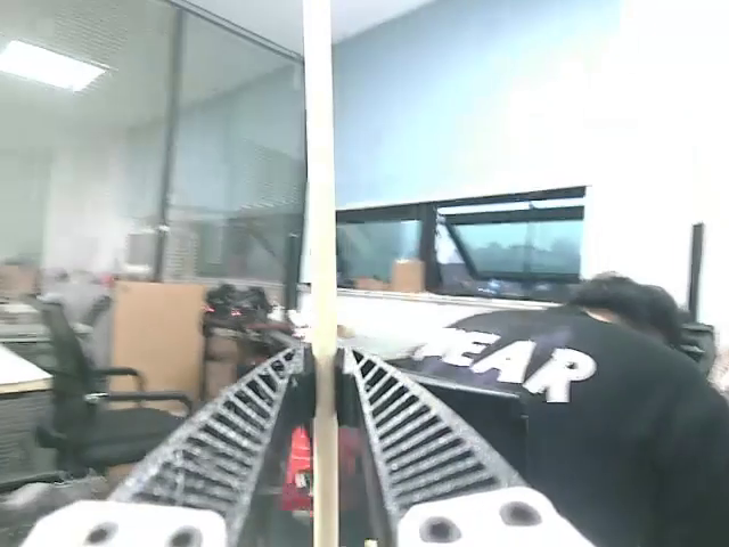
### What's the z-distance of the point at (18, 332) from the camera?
224cm

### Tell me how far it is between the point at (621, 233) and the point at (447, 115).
114cm

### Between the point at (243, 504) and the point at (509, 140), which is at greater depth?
the point at (509, 140)

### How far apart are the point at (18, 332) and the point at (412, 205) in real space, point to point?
206cm

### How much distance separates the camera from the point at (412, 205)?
303cm

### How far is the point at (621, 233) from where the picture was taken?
218cm

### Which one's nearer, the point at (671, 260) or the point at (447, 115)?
the point at (671, 260)

